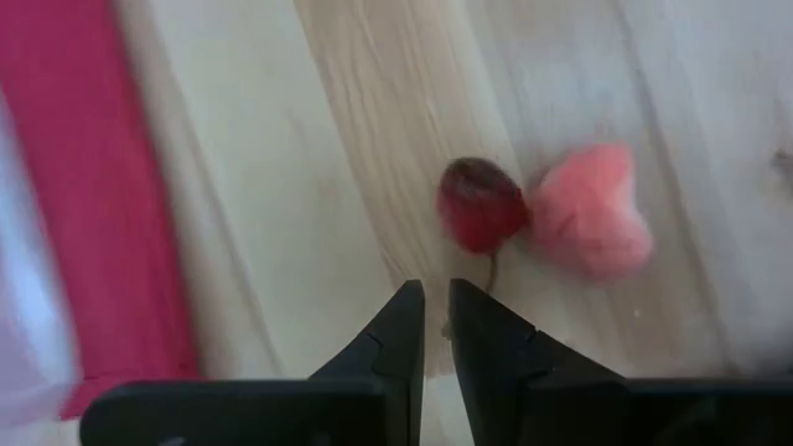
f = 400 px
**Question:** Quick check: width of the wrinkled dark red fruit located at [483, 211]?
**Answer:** 0.8 in

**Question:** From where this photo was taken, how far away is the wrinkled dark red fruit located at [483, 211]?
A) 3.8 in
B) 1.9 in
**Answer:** A

